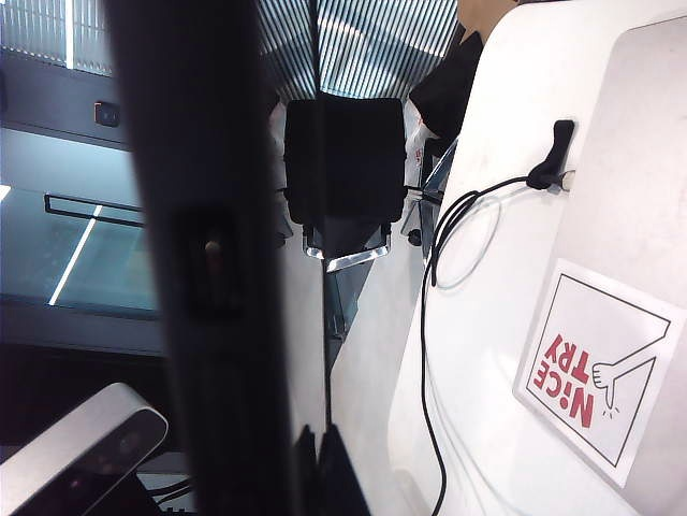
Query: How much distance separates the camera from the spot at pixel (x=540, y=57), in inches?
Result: The depth is 14.9 in.
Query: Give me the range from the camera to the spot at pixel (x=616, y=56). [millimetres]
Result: 275 mm or so.
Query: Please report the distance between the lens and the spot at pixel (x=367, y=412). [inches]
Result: I'd say 95.8 in.
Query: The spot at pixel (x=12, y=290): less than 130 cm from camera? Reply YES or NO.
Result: NO.
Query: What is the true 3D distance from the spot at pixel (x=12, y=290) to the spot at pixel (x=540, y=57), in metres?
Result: Straight line: 3.659 m.
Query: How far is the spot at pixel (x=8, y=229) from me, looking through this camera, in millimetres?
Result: Approximately 3064 mm.
